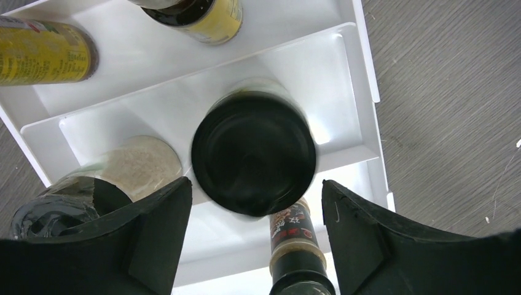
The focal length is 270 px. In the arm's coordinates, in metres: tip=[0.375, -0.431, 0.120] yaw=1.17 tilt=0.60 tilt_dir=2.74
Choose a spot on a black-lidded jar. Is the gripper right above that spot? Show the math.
Black-lidded jar: at (254, 150)
Going straight down, the gripper lands at: (256, 180)
Gap right in the picture ≈ 0.000 m
Gap up in the picture ≈ 0.025 m
Picture right, in the arm's axes = (cos(yaw), sin(yaw)) = (cos(1.17), sin(1.17)) = (0.390, 0.921)
Picture up, in the arm's axes = (-sin(yaw), cos(yaw)) = (-0.921, 0.390)
Move = gap right × picture right + gap up × picture up = 0.000 × (0.390, 0.921) + 0.025 × (-0.921, 0.390) = (-0.023, 0.010) m
Goal = tip + move = (0.375, -0.431) + (-0.023, 0.010) = (0.352, -0.421) m
Distance to move = √((-0.023)² + 0.010²) = 0.025 m
Lined up (within 0.02 m)? 0.025 ≥ 0.02, so no
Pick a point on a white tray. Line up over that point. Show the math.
White tray: at (163, 76)
Going straight down, the gripper lands at: (256, 180)
Gap right in the picture ≈ -0.079 m
Gap up in the picture ≈ 0.056 m
Picture right, in the arm's axes = (cos(yaw), sin(yaw)) = (cos(1.17), sin(1.17)) = (0.390, 0.921)
Picture up, in the arm's axes = (-sin(yaw), cos(yaw)) = (-0.921, 0.390)
Move = gap right × picture right + gap up × picture up = -0.079 × (0.390, 0.921) + 0.056 × (-0.921, 0.390) = (-0.082, -0.051) m
Goal = tip + move = (0.375, -0.431) + (-0.082, -0.051) = (0.293, -0.482) m
Distance to move = √((-0.082)² + (-0.051)²) = 0.097 m
Lined up to begin with (within 0.02 m)? 0.097 ≥ 0.02, so no
